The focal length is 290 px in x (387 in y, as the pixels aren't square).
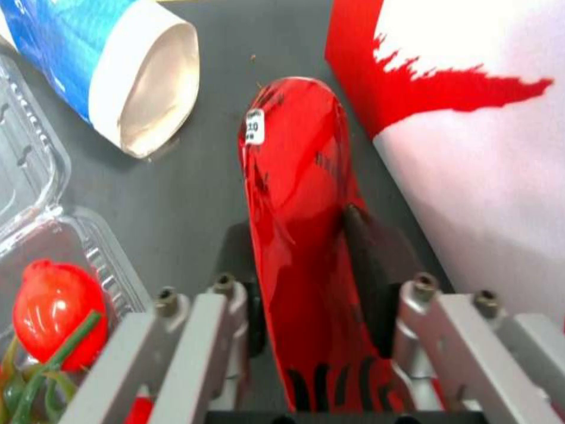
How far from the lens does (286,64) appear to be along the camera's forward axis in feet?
0.689

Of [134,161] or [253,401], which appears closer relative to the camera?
[253,401]

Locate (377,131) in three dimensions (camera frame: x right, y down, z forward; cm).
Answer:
(5.3, -3.3, 15.9)

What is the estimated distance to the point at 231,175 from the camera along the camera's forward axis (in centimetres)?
16.5

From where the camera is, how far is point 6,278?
0.126 m

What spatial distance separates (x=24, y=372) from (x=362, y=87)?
0.178m

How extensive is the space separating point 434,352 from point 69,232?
0.158 meters

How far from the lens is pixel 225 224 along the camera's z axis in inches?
5.95

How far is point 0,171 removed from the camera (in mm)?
144

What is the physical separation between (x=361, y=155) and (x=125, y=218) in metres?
0.133

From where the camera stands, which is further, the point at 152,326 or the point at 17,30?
the point at 17,30

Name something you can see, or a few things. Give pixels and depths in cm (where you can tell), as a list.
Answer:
- blue-and-white paper cup (111, 64): 12.8 cm
- red drink can (296, 195)

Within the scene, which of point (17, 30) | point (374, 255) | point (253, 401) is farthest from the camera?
point (17, 30)

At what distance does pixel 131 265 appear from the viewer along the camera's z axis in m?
0.136

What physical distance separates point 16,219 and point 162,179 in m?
0.066

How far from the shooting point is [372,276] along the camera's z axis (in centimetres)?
9.3

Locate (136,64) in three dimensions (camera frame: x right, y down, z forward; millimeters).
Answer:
(-66, -50, 129)

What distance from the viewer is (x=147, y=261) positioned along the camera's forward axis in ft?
0.451
